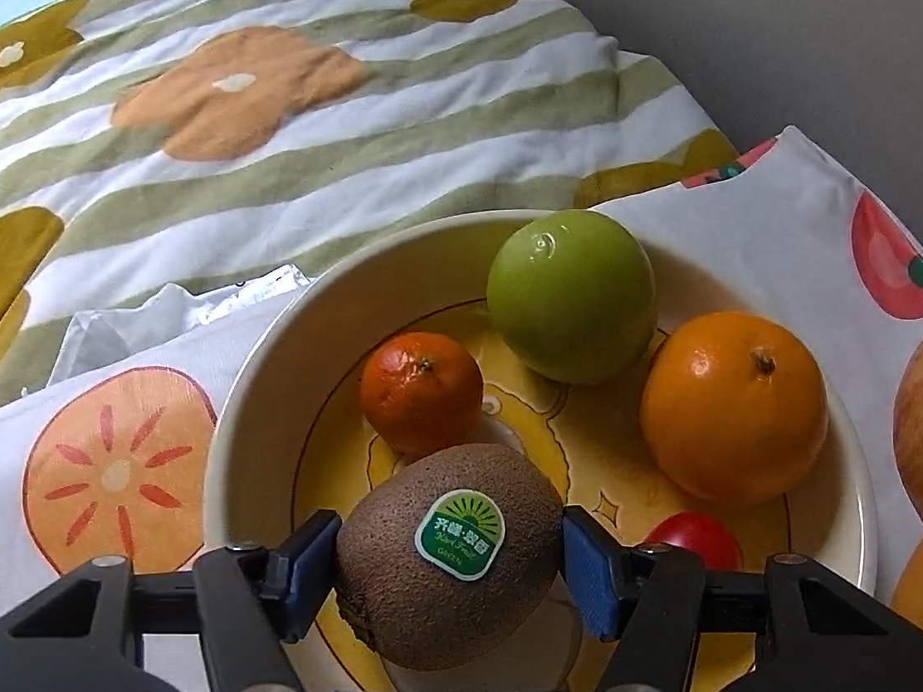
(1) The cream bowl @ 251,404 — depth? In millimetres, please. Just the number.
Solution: 167
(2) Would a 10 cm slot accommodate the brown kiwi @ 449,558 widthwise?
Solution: Yes.
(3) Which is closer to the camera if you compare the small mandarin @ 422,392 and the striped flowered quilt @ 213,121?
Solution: small mandarin
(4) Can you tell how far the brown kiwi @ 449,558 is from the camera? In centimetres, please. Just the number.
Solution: 12.4
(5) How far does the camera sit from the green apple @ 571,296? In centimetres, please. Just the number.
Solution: 17.8
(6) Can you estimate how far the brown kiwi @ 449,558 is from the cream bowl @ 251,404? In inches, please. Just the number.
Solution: 3.0
